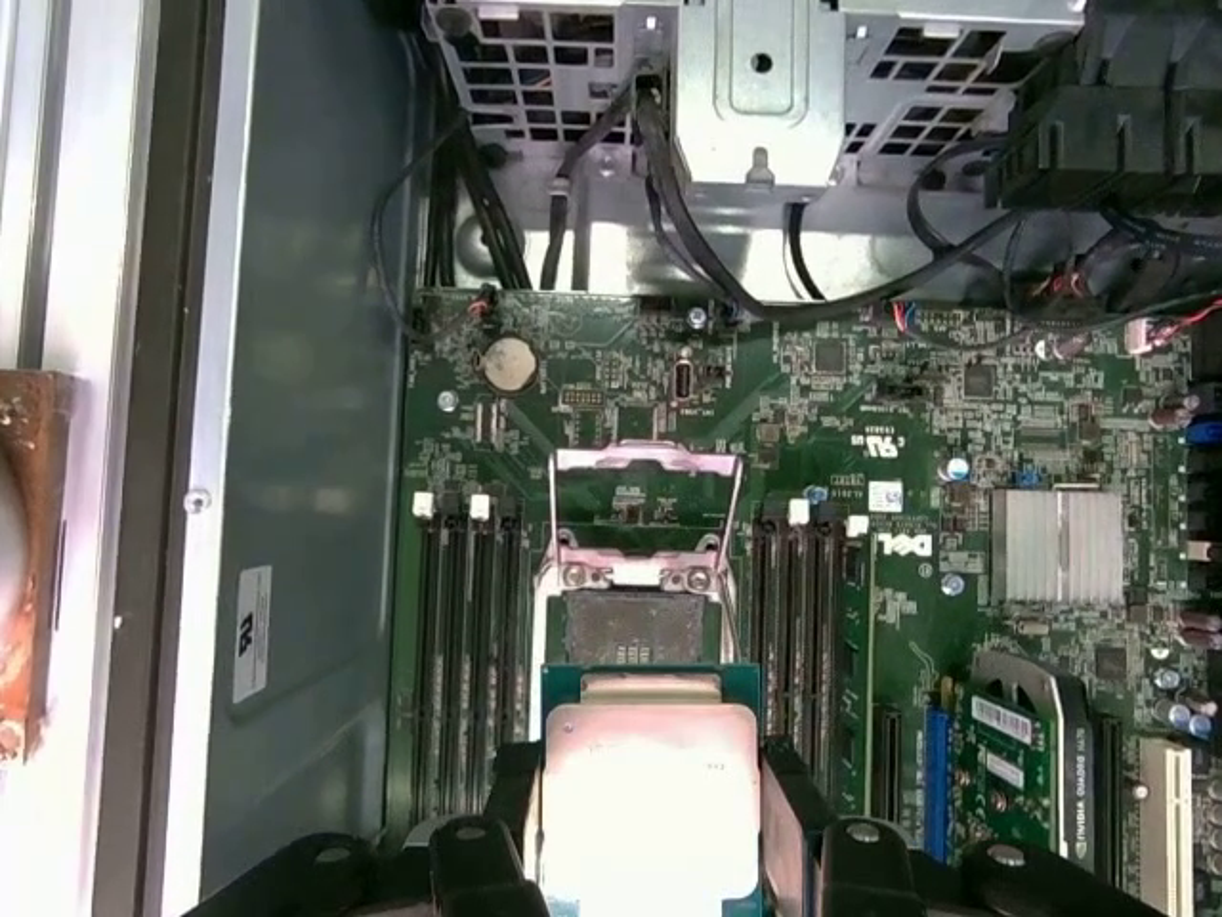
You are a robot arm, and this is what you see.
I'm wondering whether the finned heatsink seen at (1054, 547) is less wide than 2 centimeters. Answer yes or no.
No.
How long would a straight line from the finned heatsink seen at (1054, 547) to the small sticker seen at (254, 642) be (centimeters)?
Estimated: 26.8 centimeters.
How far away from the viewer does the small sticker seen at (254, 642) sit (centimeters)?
Somewhere near 17.7 centimeters.
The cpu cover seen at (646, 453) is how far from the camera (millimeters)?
Somewhere near 283 millimeters.
